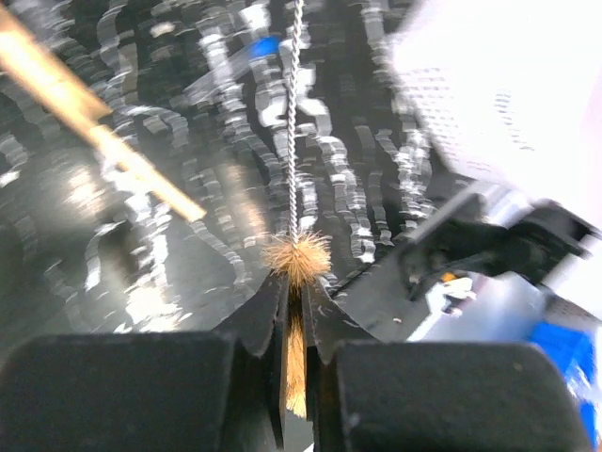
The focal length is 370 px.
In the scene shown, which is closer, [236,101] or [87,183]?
[87,183]

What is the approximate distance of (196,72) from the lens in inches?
10.39

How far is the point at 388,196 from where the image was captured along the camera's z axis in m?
0.410

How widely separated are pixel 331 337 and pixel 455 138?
1.306 ft

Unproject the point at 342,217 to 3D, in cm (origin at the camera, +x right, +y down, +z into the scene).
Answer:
(4.1, -1.2, 36.8)

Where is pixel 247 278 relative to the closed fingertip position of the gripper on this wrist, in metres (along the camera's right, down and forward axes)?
(-0.043, 0.021, 0.157)

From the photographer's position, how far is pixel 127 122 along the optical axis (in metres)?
0.238

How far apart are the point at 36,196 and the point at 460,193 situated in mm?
475

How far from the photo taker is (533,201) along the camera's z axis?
1.344 ft

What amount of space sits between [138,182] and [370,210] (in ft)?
0.770

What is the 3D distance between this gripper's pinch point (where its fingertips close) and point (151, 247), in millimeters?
148

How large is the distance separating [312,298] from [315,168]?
0.243 meters

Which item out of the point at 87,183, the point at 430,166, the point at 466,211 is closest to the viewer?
the point at 87,183

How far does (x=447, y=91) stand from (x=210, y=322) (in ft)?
1.015

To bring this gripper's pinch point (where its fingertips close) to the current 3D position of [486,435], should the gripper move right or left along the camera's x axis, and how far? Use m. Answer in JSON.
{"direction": "right", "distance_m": 0.017}

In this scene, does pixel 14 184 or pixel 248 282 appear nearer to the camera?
pixel 14 184

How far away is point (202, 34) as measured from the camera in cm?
26.4

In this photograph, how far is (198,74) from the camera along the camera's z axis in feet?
0.870

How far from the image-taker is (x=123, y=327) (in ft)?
0.813

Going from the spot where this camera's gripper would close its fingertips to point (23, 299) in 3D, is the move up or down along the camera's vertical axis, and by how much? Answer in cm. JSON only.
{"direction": "down", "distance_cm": 2.2}

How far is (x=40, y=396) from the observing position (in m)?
0.031

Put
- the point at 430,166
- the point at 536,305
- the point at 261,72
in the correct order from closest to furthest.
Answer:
the point at 261,72, the point at 430,166, the point at 536,305

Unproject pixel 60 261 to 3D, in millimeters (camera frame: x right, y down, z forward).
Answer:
(-148, 19, 222)

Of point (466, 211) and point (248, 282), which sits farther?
point (466, 211)

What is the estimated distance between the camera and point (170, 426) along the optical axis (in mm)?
33

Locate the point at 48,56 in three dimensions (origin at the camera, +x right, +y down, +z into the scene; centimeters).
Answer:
(-14.6, -9.9, 20.8)

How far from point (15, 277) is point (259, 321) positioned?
0.195m
